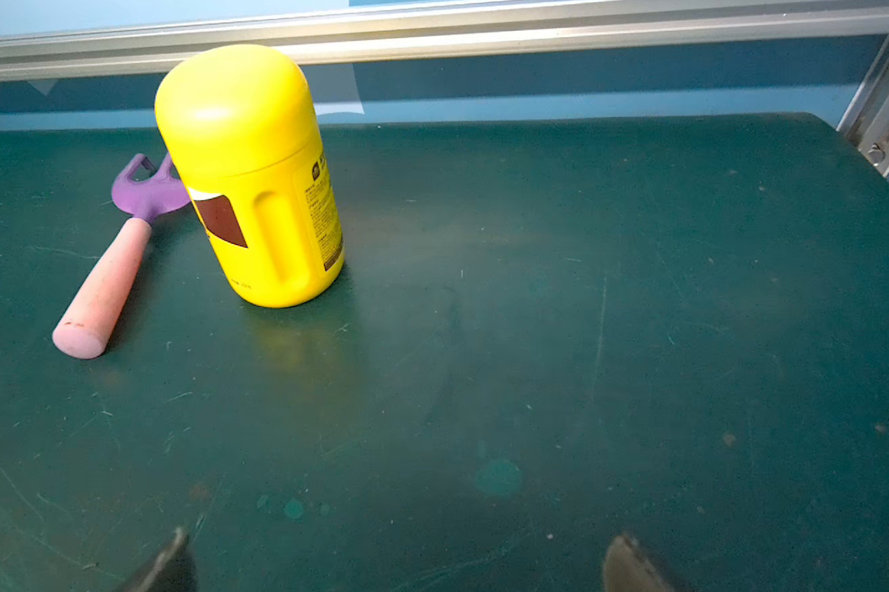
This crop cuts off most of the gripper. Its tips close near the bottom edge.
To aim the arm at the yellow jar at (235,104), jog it 6.9 cm to the left and 7.8 cm up.
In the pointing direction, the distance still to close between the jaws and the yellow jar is 15.3 cm.
